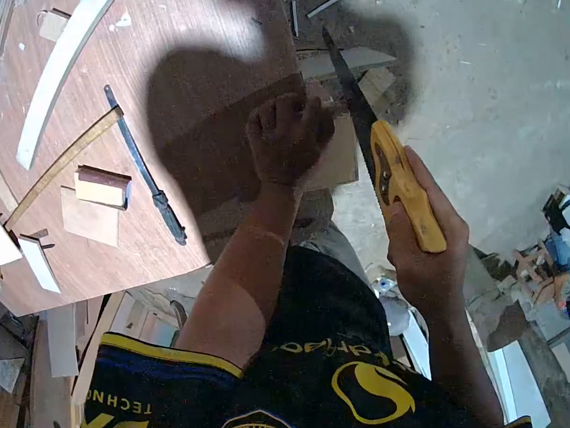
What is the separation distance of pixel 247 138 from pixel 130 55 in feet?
0.712

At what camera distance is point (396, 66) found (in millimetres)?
1047

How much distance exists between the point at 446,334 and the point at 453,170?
1.413m

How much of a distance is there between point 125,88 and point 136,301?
5.559ft

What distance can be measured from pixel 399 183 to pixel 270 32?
0.857 ft

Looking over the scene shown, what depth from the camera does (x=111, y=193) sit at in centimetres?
42.6

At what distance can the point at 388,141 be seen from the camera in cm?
25.2

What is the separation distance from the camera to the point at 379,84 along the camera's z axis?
1068mm

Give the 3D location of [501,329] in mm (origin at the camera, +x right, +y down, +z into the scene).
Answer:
(1310, 706, 1300)

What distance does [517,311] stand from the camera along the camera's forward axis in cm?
142.0

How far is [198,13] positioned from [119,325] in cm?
198.9

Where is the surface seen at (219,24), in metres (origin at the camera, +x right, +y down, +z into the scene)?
(-0.091, -0.243, 0.308)

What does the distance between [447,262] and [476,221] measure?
184.6cm

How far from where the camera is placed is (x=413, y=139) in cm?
123.9

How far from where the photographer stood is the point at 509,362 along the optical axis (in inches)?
67.74

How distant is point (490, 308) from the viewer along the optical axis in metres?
1.326

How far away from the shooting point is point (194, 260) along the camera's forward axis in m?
0.560

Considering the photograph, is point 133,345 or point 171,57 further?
point 171,57

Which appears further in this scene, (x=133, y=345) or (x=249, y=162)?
(x=249, y=162)

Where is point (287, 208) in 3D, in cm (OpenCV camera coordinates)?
(0.3, -0.8, 39.3)
